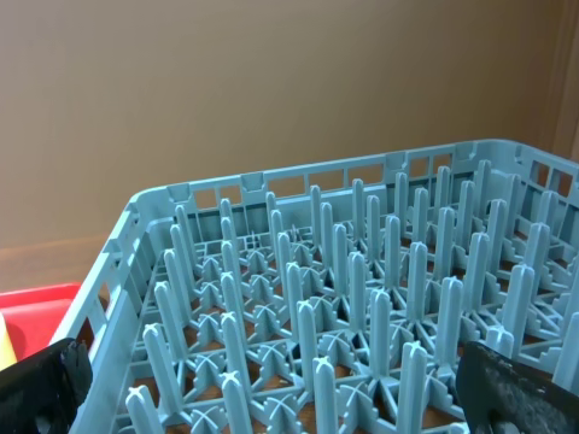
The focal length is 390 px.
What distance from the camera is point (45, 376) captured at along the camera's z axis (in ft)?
0.25

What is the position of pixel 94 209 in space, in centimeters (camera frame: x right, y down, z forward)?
(-30.0, -1.2, 58.7)

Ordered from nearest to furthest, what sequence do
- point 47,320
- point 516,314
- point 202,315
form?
1. point 516,314
2. point 202,315
3. point 47,320

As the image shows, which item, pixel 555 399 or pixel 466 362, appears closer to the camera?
pixel 555 399

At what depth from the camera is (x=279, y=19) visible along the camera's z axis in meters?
0.53

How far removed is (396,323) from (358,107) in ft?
1.17

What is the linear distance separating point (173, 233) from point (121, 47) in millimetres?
266

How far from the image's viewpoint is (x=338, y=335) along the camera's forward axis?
13.01 inches

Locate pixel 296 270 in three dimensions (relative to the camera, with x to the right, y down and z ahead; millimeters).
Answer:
(6, 50, 365)

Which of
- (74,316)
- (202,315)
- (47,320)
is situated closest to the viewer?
(74,316)

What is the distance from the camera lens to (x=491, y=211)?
1.427ft

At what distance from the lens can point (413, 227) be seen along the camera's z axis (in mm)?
479

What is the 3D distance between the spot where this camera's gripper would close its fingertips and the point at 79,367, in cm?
4.5

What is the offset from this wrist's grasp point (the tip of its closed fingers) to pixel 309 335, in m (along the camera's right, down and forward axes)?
(0.020, 0.059, 0.214)

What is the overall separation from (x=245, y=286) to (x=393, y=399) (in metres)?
0.20

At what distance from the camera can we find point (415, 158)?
508 millimetres

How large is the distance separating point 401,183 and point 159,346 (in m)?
0.36

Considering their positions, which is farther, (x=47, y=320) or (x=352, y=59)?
(x=352, y=59)

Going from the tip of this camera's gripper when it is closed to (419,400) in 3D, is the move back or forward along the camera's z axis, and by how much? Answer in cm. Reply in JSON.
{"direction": "forward", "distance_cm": 15.2}

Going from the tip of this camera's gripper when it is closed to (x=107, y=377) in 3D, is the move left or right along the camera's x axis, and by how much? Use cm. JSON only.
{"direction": "left", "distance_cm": 12.8}

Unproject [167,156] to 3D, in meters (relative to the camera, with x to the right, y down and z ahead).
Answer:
(-0.183, -0.091, 0.574)

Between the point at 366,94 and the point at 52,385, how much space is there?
1.896 feet

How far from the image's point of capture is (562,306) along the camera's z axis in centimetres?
33.9

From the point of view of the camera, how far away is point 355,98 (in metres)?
0.59

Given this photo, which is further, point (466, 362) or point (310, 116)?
point (310, 116)

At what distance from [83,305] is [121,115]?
13.90 inches

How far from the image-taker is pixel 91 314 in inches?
10.95
